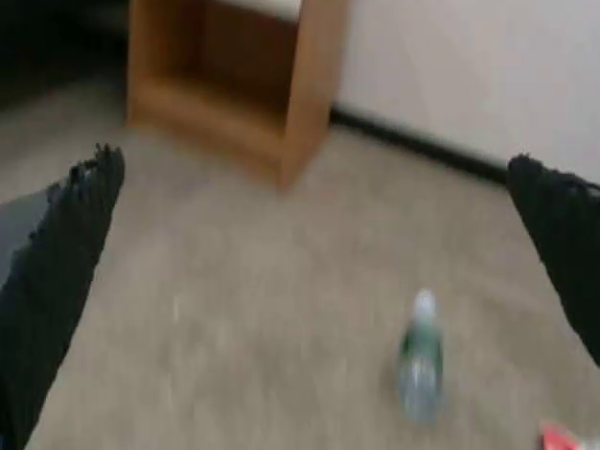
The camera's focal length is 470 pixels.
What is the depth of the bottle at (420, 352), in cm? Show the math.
Real size ≈ 5.6 cm
Opposite edges: (399, 352), (443, 354)
Apparent size = √((443 - 399)² + (354 - 352)²) = 44 px
Depth = focal length · real size / apparent size = 470 · 5.6 / 44 = 59.8 cm
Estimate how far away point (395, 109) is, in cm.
122.6
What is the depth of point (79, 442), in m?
0.494
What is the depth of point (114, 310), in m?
0.642
